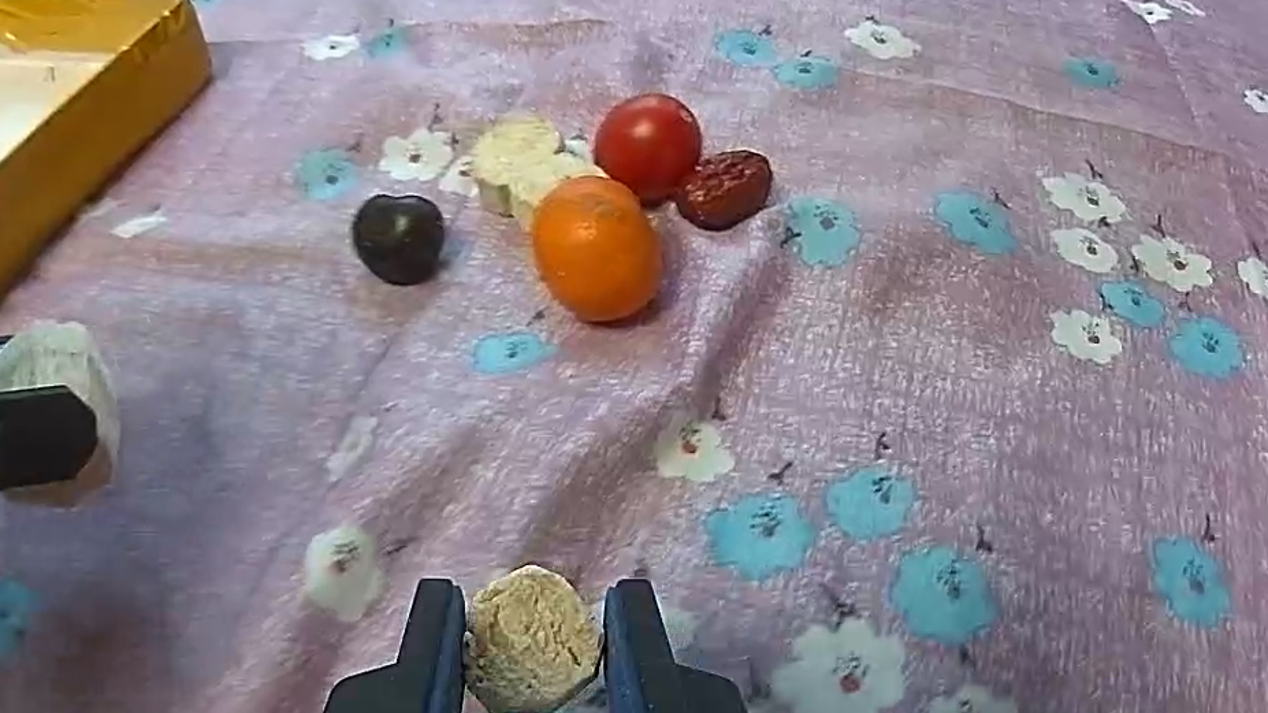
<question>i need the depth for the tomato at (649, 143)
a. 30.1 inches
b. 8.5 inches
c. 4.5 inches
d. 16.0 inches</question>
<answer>b</answer>
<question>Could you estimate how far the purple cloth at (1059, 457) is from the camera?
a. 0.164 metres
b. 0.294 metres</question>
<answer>a</answer>
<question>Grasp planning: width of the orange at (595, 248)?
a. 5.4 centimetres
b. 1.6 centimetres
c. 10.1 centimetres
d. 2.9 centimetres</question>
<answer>d</answer>
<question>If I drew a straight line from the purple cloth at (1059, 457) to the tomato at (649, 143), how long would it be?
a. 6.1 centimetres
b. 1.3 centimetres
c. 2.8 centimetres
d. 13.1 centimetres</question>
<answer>d</answer>
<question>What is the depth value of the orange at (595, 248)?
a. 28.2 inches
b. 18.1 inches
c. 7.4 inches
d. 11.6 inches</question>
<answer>c</answer>
